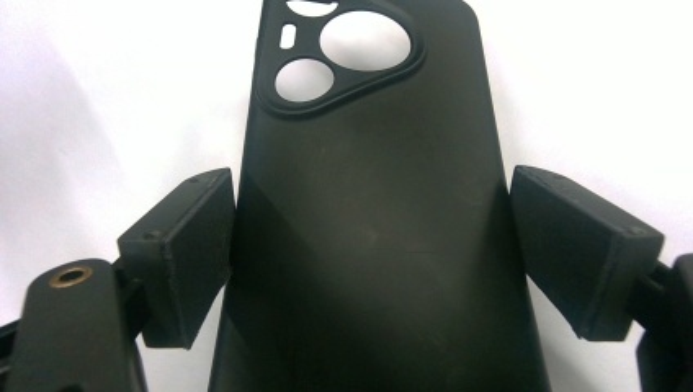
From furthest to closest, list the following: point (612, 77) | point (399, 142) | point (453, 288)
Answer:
point (612, 77)
point (399, 142)
point (453, 288)

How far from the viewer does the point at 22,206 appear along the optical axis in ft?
0.489

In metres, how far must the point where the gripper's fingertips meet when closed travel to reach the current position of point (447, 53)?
0.070

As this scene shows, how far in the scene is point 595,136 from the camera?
0.125 meters

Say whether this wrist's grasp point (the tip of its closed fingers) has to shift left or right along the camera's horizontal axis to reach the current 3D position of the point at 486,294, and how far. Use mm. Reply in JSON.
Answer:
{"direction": "right", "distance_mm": 24}

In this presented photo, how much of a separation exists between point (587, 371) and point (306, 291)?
0.252ft

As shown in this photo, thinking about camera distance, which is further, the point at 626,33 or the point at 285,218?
the point at 626,33

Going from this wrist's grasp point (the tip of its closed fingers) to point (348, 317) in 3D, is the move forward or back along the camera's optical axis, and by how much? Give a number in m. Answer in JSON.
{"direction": "back", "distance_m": 0.028}

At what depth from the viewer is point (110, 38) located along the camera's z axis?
0.650 ft

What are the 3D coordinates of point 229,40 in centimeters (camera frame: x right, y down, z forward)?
(-5.9, -8.0, 18.0)

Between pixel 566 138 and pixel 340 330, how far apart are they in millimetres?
105

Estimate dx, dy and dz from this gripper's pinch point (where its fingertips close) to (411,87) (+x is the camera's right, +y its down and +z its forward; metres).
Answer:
(0.013, -0.044, 0.005)

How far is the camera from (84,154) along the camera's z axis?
0.158m

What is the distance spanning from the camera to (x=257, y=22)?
0.605 ft

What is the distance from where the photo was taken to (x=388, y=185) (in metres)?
0.098

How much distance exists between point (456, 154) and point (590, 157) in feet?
0.183

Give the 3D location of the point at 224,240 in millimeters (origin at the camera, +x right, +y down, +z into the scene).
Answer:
(-31, 11, 90)

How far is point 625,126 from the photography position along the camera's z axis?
125 millimetres

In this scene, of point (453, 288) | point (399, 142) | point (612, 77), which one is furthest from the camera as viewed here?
point (612, 77)

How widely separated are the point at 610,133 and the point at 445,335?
0.328 ft

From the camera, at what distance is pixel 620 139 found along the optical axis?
0.402ft

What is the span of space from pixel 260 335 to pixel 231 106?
108 mm

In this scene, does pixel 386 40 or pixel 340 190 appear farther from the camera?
pixel 386 40

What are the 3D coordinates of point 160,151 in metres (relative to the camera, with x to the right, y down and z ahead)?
(-0.079, -0.020, 0.152)

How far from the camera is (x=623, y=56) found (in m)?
0.139

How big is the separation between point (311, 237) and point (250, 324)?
0.026 m

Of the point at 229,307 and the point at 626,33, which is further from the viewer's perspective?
the point at 626,33
